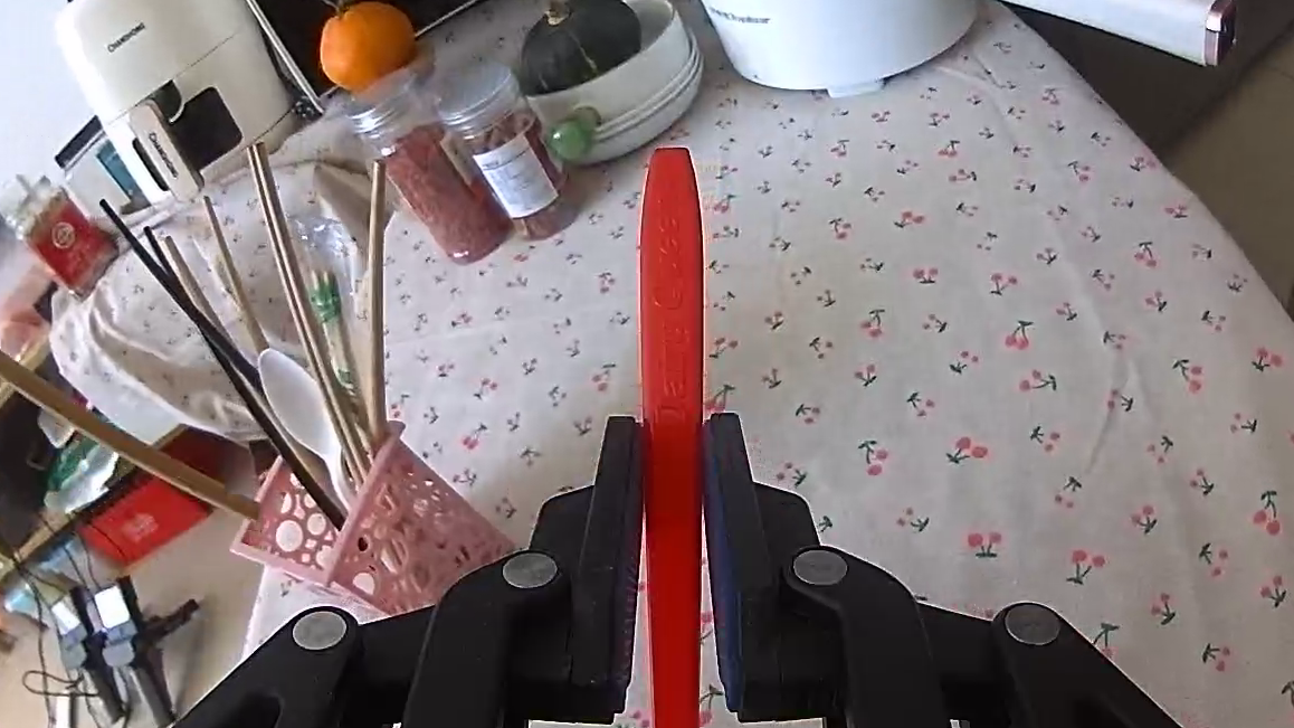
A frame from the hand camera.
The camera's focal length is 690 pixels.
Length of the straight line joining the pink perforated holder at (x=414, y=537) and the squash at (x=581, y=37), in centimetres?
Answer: 37.8cm
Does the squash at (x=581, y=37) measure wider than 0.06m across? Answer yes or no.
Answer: yes
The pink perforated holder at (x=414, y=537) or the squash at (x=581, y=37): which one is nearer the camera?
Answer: the pink perforated holder
